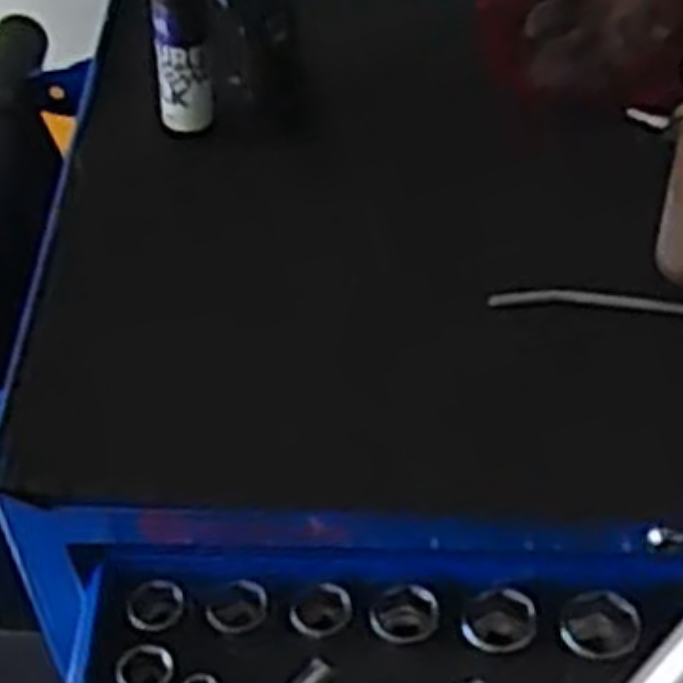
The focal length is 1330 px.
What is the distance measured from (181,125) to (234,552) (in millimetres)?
267

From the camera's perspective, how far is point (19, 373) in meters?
0.676

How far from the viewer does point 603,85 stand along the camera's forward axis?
0.836 metres

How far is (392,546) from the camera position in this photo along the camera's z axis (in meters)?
0.695

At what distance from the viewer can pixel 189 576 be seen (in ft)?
2.246

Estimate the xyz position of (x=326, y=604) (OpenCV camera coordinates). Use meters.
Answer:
(-0.008, 0.136, 0.679)

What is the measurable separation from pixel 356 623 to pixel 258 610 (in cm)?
5.1

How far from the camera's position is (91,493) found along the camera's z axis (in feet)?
2.109

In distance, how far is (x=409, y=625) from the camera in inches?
26.83

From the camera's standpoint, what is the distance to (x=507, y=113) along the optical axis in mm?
897

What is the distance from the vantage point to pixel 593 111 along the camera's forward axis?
841 millimetres

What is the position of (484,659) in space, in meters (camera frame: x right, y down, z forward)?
(0.073, 0.162, 0.661)

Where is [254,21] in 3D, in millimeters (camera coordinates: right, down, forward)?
(-47, -177, 776)

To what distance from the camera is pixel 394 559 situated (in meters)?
0.691
